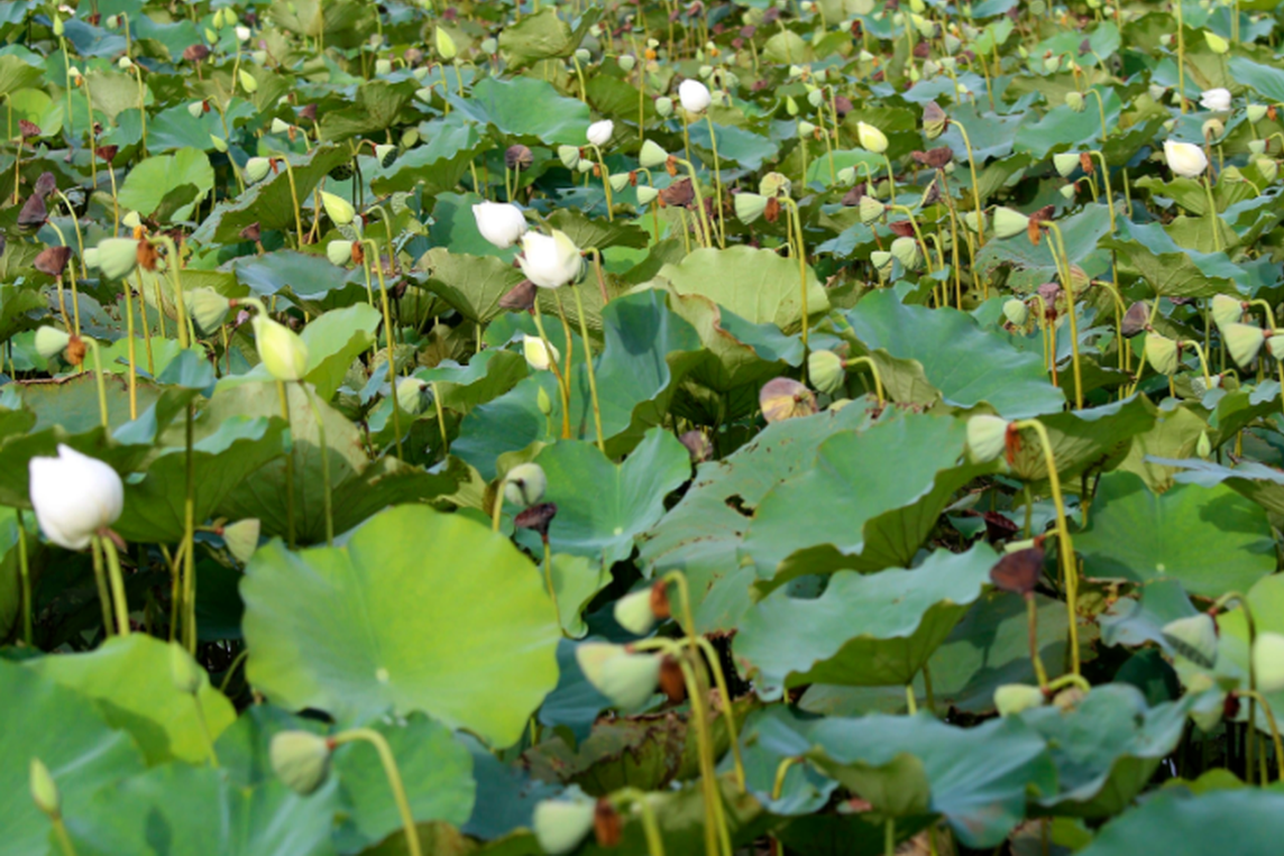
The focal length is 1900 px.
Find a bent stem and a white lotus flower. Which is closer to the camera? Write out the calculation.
Bent stem: at (1061, 537), depth ≈ 249.6 cm
White lotus flower: at (74, 496), depth ≈ 216.8 cm
Comparison: 216.8 < 249.6
Answer: white lotus flower
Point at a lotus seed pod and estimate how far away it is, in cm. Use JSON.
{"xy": [620, 673], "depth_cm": 198.3}
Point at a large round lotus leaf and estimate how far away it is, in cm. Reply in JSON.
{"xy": [403, 625], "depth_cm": 236.6}
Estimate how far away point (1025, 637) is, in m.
2.553
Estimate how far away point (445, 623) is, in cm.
236.4
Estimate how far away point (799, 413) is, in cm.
292.9
